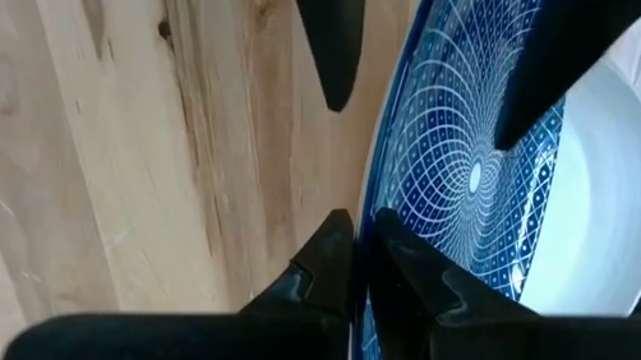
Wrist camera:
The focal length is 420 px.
**Question:** Estimate depth: the spot at (151, 230).
**Answer:** 22.9 centimetres

**Question:** What's the distance between the spot at (100, 290) and the spot at (341, 263)?
**Answer:** 20.8 centimetres

**Question:** Camera distance of the spot at (470, 151)?
**Answer:** 14.4 centimetres

**Question:** In this picture, how far from the camera is the spot at (341, 263)?
**Answer:** 7.4 centimetres

**Question:** Distance, the spot at (151, 230) to the spot at (470, 151)?
**Answer:** 17.4 centimetres

